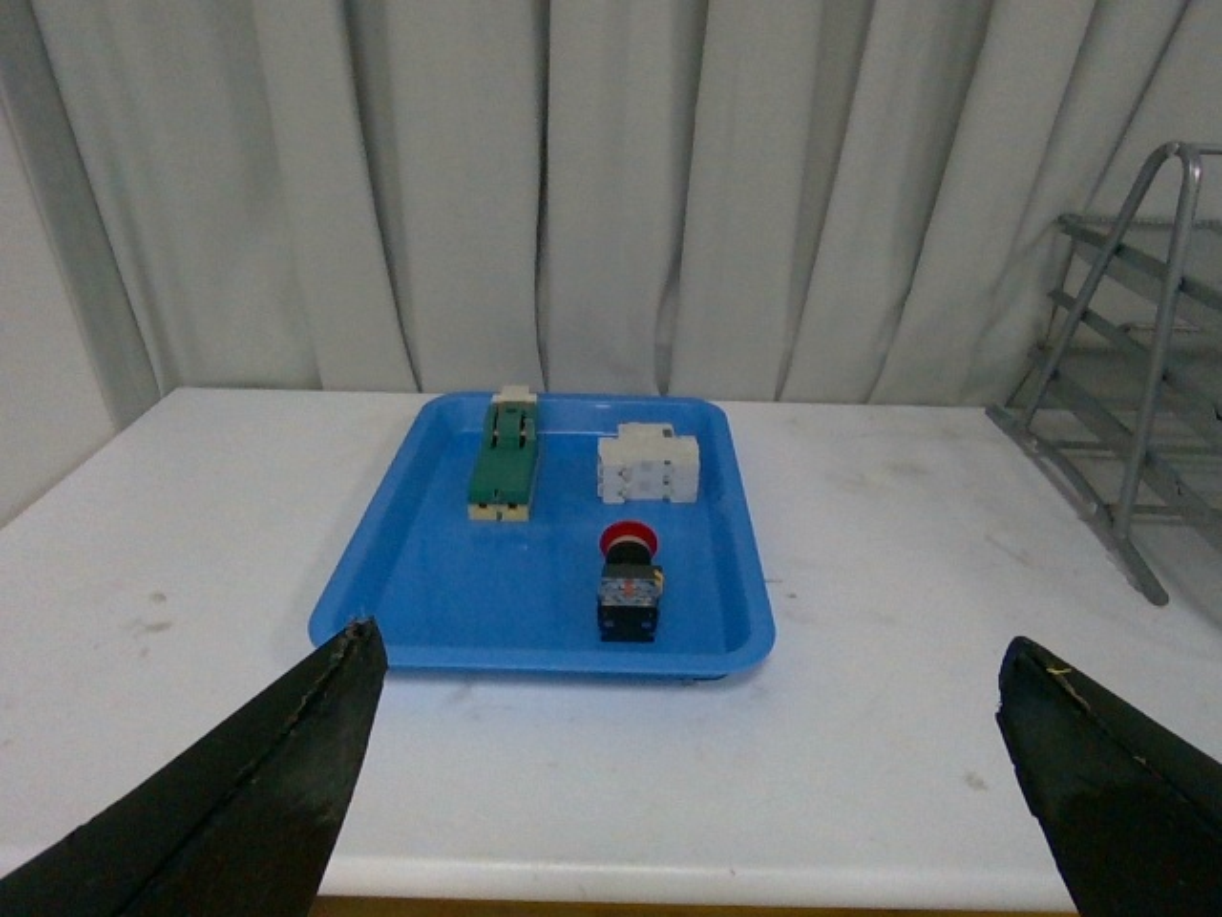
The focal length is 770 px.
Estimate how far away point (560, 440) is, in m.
0.663
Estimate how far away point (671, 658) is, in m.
0.409
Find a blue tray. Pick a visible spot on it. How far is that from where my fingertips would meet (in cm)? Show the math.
Where the fingertips would meet: pixel (677, 630), depth ≈ 10.2 cm
Blue tray: pixel (468, 597), depth ≈ 48.8 cm
Forward = object depth − fingertip depth = 48.8 − 10.2 = 38.6 cm
Right of the fingertips ≈ -9.9 cm
Down from the fingertips ≈ 6.0 cm
Straight-line distance = √(forward² + right² + down²) = √(38.6² + (-9.9)² + 6.0²) = 40.3 cm
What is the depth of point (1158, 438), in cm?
52.5
